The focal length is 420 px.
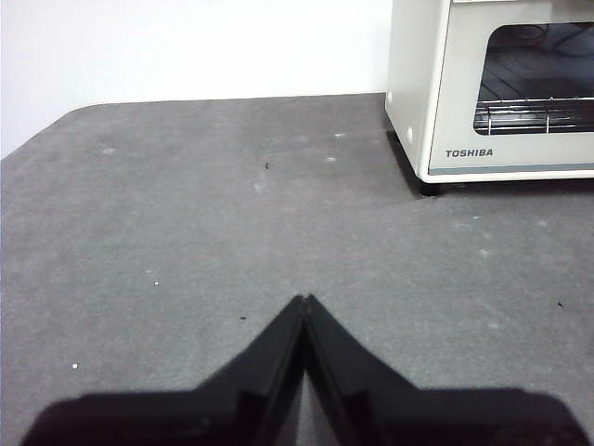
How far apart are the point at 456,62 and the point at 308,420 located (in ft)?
0.932

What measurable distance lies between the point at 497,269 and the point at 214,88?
1.810 feet

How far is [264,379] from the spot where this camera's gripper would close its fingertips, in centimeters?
4.2

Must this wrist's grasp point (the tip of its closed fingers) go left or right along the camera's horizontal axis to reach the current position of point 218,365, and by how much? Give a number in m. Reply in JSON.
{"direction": "left", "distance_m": 0.053}

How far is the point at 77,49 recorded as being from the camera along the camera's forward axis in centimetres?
67.1

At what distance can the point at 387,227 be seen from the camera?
377 millimetres

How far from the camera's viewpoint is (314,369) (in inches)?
4.05

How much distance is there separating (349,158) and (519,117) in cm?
19.0

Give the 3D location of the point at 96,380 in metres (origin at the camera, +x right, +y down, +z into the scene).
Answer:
(-0.124, 0.094, 0.253)

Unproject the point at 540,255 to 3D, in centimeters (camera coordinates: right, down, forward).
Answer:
(18.7, 2.6, 33.5)

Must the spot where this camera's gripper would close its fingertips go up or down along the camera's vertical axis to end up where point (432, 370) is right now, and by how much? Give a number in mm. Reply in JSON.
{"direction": "down", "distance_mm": 57}

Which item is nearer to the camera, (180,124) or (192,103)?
(180,124)

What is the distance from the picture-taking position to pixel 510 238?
355 mm

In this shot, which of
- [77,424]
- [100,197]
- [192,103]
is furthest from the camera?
[192,103]

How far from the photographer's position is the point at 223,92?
2.333 feet

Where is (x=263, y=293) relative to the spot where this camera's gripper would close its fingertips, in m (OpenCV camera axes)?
(-0.031, 0.022, 0.188)

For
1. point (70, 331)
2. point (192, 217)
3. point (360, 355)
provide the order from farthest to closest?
point (192, 217)
point (70, 331)
point (360, 355)

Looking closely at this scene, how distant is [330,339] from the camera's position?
3.89 inches

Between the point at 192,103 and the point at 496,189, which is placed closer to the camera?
the point at 496,189

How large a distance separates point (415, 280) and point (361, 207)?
4.34 inches

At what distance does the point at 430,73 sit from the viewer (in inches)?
13.81

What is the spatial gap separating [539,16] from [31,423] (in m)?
0.426

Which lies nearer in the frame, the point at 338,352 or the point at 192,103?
the point at 338,352

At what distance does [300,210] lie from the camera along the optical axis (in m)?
0.408

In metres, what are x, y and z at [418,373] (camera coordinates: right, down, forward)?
(0.067, 0.088, 0.248)

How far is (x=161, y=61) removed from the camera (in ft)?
2.242

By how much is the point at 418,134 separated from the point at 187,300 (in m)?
0.253
